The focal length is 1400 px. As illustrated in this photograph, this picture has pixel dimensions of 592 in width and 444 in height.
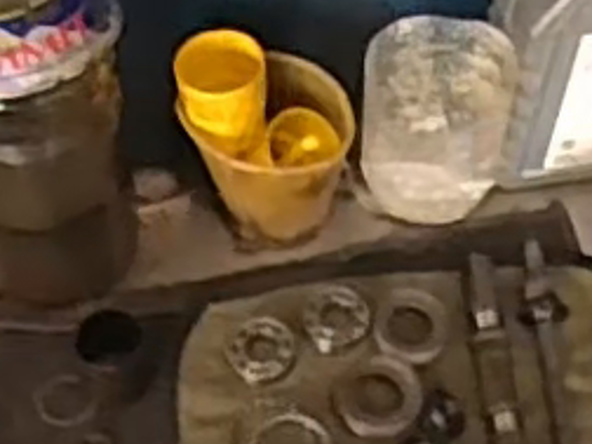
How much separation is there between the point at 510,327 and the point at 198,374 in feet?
0.486

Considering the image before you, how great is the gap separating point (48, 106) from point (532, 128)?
0.243 m

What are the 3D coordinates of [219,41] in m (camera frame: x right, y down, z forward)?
(-0.034, -0.081, 0.631)

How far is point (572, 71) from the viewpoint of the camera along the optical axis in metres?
0.669

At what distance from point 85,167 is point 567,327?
0.798 feet

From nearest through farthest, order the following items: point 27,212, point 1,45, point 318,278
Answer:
point 1,45 < point 27,212 < point 318,278

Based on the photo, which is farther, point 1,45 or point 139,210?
point 139,210

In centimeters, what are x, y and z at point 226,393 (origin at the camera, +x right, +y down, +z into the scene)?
(-3.1, 7.8, 65.0)

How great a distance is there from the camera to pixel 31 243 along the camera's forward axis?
2.099ft

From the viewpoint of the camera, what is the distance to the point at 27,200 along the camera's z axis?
60.0 centimetres

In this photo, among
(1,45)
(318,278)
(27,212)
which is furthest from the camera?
(318,278)

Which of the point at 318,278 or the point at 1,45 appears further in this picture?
the point at 318,278

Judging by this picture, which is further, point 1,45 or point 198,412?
point 198,412

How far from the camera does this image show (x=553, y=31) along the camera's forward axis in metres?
0.620

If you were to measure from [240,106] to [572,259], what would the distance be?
0.190 meters

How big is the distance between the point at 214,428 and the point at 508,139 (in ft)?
0.635

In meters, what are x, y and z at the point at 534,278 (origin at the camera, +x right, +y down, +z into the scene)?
(0.116, 0.028, 0.680)

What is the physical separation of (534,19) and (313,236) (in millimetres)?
162

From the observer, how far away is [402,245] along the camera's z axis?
0.696 meters

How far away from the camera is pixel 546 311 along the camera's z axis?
66.9 cm

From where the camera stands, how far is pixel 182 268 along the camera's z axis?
27.84 inches

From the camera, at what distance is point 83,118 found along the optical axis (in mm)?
579

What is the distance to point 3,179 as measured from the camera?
58.6 centimetres
